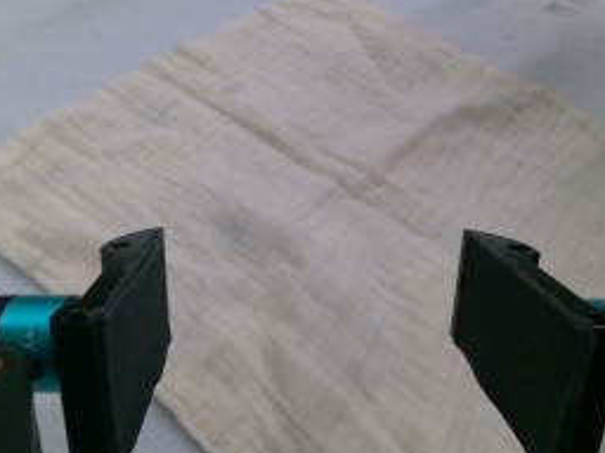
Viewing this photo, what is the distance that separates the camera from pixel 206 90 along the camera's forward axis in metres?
0.296

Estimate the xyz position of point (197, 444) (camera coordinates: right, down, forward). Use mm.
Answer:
(-38, 79, 180)

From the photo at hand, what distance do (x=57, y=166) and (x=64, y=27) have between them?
0.121 m

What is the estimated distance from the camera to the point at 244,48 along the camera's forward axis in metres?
0.326

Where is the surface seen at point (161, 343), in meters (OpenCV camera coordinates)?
(-0.027, 0.022, 0.095)

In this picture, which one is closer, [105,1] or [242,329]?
[242,329]

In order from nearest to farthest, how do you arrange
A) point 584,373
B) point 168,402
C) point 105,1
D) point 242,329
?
1. point 584,373
2. point 168,402
3. point 242,329
4. point 105,1

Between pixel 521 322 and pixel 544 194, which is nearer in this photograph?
pixel 521 322

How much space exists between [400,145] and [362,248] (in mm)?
78

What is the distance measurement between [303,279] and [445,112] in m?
0.152

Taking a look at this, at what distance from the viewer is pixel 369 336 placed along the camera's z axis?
0.712ft

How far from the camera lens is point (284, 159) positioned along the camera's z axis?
0.893 feet

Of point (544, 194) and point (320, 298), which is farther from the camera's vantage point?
point (544, 194)

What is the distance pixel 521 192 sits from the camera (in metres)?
0.283

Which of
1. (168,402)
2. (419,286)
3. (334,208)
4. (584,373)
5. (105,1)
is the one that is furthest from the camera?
(105,1)

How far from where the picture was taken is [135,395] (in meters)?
0.081

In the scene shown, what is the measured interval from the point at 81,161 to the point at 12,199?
38mm

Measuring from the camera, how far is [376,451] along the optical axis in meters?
0.189

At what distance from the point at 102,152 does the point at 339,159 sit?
123mm

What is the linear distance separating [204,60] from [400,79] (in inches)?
4.82

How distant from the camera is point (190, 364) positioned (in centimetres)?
19.7

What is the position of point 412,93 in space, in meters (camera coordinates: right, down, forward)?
(0.066, -0.081, 0.322)

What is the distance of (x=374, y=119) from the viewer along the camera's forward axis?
0.990 feet
